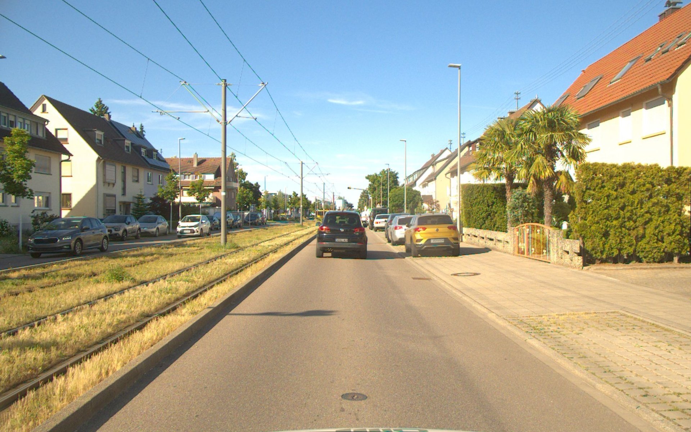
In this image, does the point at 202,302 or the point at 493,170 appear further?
the point at 493,170

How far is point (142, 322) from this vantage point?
325 inches

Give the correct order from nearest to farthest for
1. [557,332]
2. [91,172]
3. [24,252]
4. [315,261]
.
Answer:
1. [557,332]
2. [315,261]
3. [24,252]
4. [91,172]

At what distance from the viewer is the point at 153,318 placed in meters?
8.19

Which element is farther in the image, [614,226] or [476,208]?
[476,208]

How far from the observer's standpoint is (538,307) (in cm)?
955

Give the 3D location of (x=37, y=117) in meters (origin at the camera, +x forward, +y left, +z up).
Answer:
(43.51, 23.51, 6.76)

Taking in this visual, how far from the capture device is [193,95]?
25.9m

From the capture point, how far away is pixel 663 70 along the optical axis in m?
22.0

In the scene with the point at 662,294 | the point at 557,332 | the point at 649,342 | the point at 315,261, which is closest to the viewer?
the point at 649,342

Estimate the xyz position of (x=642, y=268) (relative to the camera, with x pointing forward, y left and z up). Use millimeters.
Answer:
(14675, -7370, -1355)

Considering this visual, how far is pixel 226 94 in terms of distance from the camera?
1021 inches

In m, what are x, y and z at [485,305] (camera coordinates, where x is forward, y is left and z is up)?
(10.22, -2.37, -1.57)

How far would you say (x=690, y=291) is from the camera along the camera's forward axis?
10.7m

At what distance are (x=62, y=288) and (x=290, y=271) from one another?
5.75 m

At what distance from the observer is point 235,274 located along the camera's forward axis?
559 inches

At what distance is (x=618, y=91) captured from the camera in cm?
2542

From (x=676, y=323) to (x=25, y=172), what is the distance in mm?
24197

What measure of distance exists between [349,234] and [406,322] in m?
11.5

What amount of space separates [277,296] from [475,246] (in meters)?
16.3

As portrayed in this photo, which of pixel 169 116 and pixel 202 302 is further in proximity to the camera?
pixel 169 116

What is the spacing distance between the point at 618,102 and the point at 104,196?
45621 mm

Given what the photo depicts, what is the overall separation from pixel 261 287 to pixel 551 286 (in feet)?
19.8
